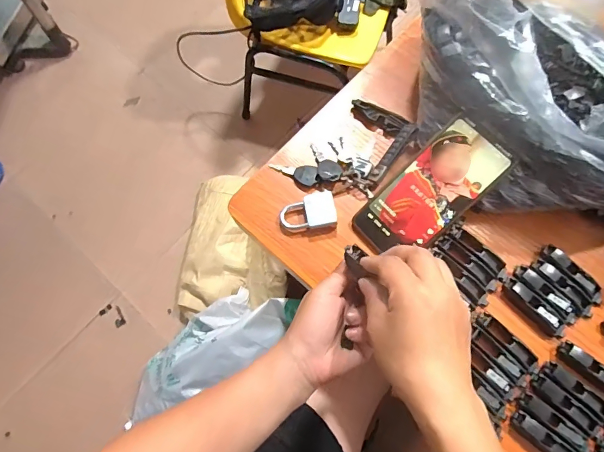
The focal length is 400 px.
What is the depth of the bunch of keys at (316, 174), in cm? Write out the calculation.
Opposite edges: (270, 167), (371, 180)
Physical size across the line of sight ~ 11.9 cm
Size in the image = sqrt((371 - 270)**2 + (180 - 167)**2) = 102 px
Distance from the camera = focal length * physical size / size in the image = 400 * 11.9 / 102 = 46.7 cm
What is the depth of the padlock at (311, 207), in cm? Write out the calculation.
Opposite edges: (278, 216), (335, 207)
Physical size across the line of sight ~ 6.5 cm
Size in the image = sqrt((335 - 278)**2 + (216 - 207)**2) = 58 px
Distance from the camera = focal length * physical size / size in the image = 400 * 6.5 / 58 = 44.8 cm
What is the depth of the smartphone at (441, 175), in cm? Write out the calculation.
Opposite edges: (374, 249), (487, 138)
Physical size across the line of sight ~ 16.7 cm
Size in the image = sqrt((487 - 374)**2 + (249 - 138)**2) = 158 px
Distance from the camera = focal length * physical size / size in the image = 400 * 16.7 / 158 = 42.3 cm
